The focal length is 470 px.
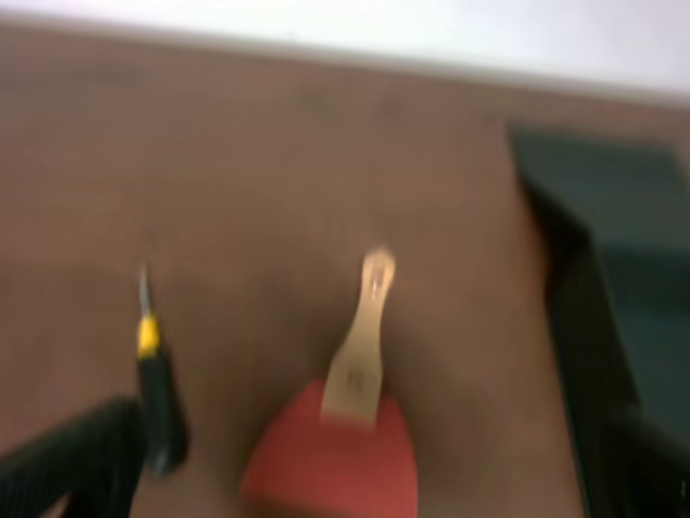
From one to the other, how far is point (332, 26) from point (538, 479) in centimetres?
49.4

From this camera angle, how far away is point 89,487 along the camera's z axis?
0.082 metres

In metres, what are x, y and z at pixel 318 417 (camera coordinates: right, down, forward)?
(-0.015, 0.095, 0.280)

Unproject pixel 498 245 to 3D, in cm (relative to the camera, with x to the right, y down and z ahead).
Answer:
(13.2, -1.2, 39.3)

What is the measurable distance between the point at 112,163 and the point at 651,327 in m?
0.468

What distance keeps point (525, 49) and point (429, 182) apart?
0.812 feet

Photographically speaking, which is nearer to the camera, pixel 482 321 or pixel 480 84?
pixel 482 321

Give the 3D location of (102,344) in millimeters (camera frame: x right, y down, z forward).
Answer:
(-157, 56, 314)

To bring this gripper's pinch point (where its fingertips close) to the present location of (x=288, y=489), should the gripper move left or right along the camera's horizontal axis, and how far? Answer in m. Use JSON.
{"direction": "left", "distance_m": 0.036}

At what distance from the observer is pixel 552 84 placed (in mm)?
561

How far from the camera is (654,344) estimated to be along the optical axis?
34.0 centimetres

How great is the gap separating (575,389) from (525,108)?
349mm

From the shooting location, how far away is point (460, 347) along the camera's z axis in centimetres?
33.1

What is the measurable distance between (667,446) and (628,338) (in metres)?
0.320

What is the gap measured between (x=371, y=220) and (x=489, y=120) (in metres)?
0.209

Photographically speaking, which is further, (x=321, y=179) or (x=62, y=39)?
(x=62, y=39)

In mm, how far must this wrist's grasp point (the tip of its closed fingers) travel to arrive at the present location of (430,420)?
220

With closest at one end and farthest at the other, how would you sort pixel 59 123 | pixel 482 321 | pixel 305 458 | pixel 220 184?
1. pixel 305 458
2. pixel 482 321
3. pixel 220 184
4. pixel 59 123

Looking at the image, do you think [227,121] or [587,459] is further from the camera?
[227,121]

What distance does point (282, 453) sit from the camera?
0.877 ft

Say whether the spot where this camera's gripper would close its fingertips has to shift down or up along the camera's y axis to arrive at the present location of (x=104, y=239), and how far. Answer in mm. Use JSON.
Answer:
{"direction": "up", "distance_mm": 49}

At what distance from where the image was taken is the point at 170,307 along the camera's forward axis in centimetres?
33.4

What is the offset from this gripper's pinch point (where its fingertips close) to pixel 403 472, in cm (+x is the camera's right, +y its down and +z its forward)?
(2.8, 8.8, 16.9)

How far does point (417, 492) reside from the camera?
270 mm

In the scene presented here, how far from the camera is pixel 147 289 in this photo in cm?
34.1

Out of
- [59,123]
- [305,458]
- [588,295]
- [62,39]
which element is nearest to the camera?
[305,458]

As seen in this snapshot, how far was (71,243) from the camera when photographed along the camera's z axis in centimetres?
36.1
